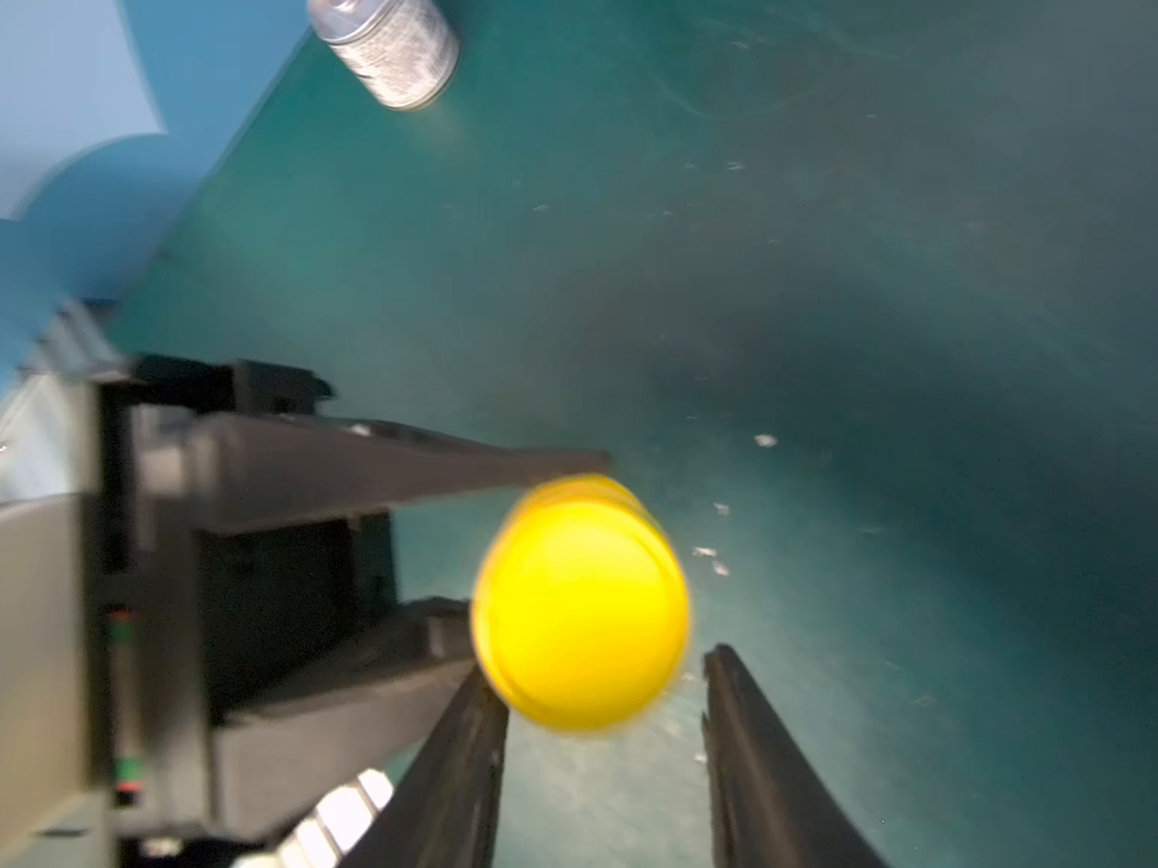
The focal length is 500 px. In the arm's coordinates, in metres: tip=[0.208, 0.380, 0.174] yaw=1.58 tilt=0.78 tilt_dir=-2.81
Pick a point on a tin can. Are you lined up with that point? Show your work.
Tin can: pixel (385, 29)
Going straight down, the gripper lands at: (599, 684)
Gap right in the picture ≈ -0.180 m
Gap up in the picture ≈ 0.326 m
Picture right, in the arm's axes = (cos(yaw), sin(yaw)) = (cos(1.58), sin(1.58)) = (-0.009, 1.000)
Picture up, in the arm's axes = (-sin(yaw), cos(yaw)) = (-1.000, -0.009)
Move = gap right · picture right + gap up · picture up = -0.180 · (-0.009, 1.000) + 0.326 · (-1.000, -0.009) = (-0.324, -0.183) m
New position = tip + move = (0.208, 0.380) + (-0.324, -0.183) = (-0.116, 0.197) m
Distance to move = √((-0.324)² + (-0.183)²) = 0.372 m
Lined up (within 0.02 m)? 0.372 ≥ 0.02, so no
